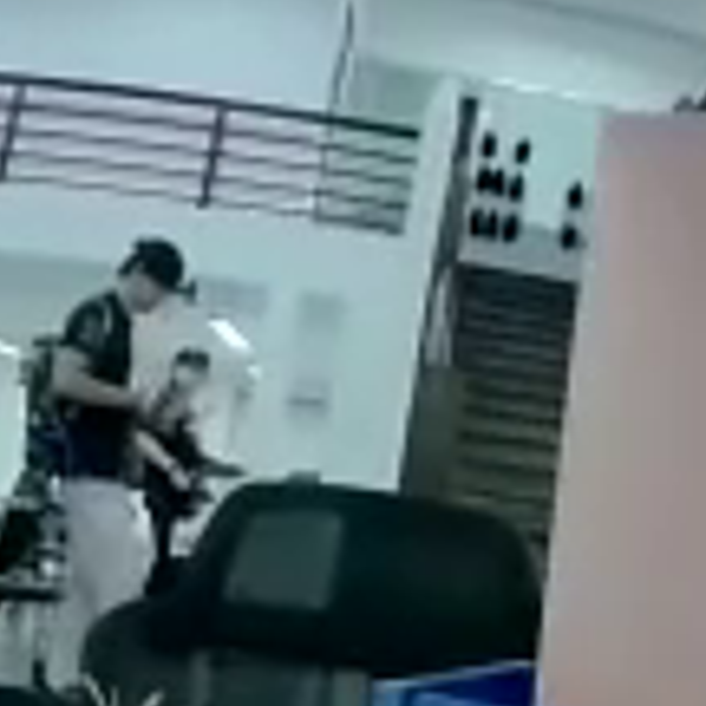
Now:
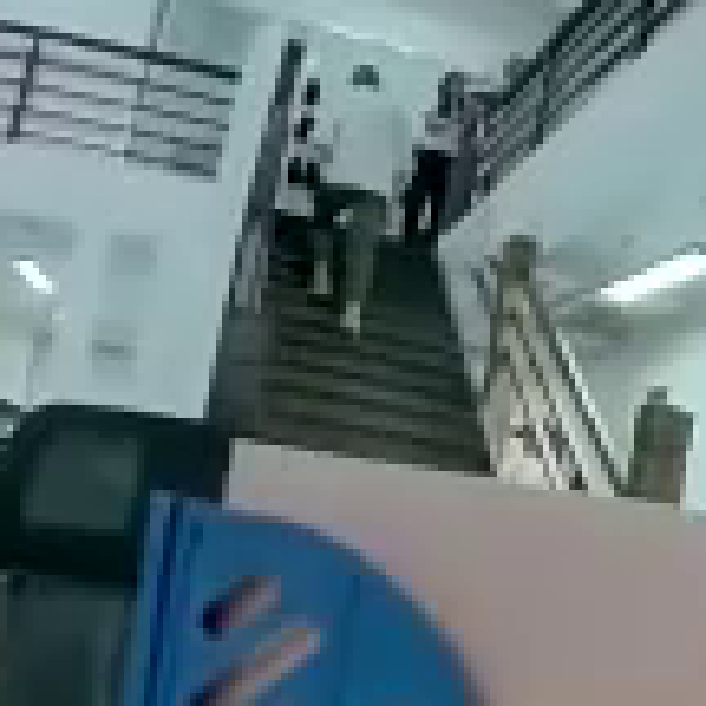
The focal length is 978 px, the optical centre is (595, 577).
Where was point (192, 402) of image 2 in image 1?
[389, 457]
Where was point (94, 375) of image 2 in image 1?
[291, 429]
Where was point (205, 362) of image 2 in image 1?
[400, 415]
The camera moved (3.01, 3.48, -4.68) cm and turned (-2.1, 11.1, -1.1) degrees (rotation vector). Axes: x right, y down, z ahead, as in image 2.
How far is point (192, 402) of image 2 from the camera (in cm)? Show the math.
In image 1: (389, 457)
Lens distortion: too large to triangulate
Depth by eye ≈ 258.6 cm
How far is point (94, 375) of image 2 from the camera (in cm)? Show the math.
In image 1: (291, 429)
Lens distortion: too large to triangulate
Depth by eye ≈ 505.0 cm
